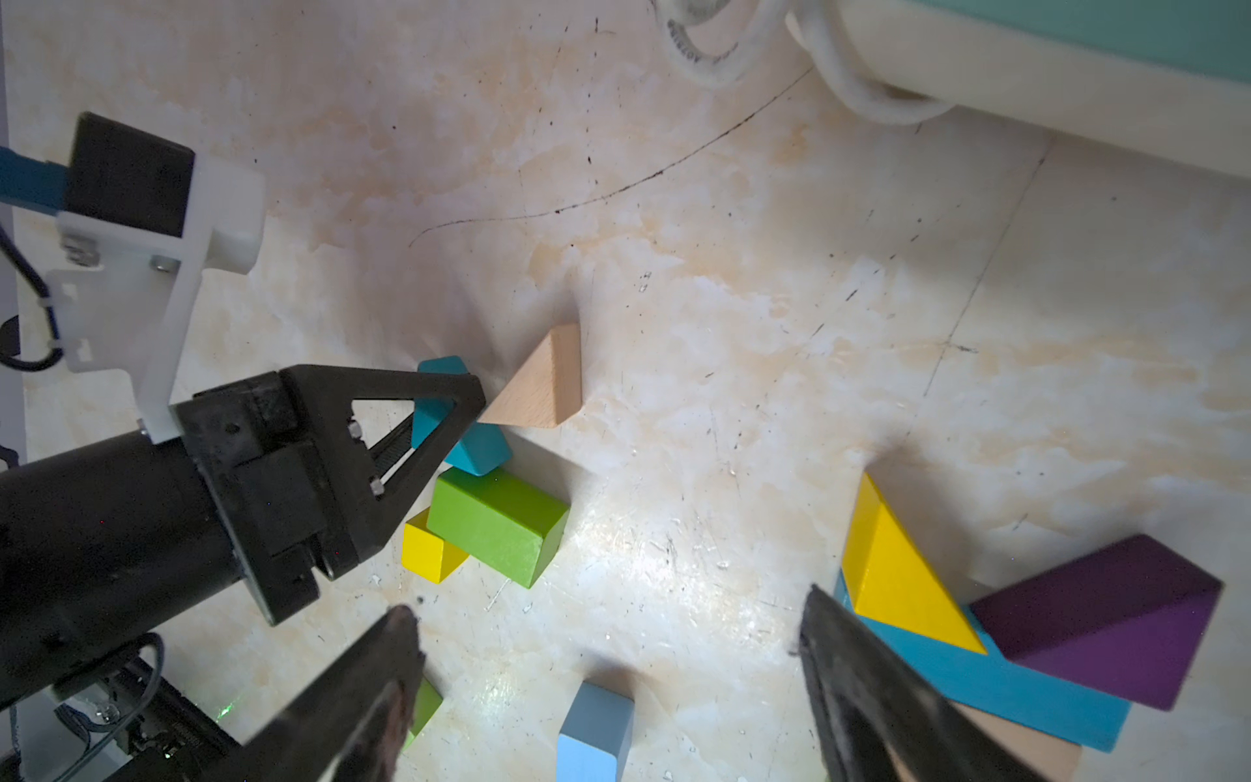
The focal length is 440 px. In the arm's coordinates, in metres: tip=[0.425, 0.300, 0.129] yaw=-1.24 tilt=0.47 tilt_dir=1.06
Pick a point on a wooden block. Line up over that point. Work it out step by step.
Wooden block: at (541, 397)
Going straight down, the gripper lands at: (694, 469)
Error right in the picture ≈ -0.061 m
Error up in the picture ≈ 0.032 m
Picture right, in the arm's axes = (cos(yaw), sin(yaw)) = (cos(-1.24), sin(-1.24)) = (0.325, -0.946)
Picture up, in the arm's axes = (-sin(yaw), cos(yaw)) = (0.946, 0.325)
Move = error right × picture right + error up × picture up = -0.061 × (0.325, -0.946) + 0.032 × (0.946, 0.325) = (0.010, 0.068) m
New position = tip + move = (0.425, 0.300) + (0.010, 0.068) = (0.435, 0.368) m
Length of the move = √(0.010² + 0.068²) = 0.069 m
Lined up already (within 0.02 m)? 0.069 ≥ 0.02, so no
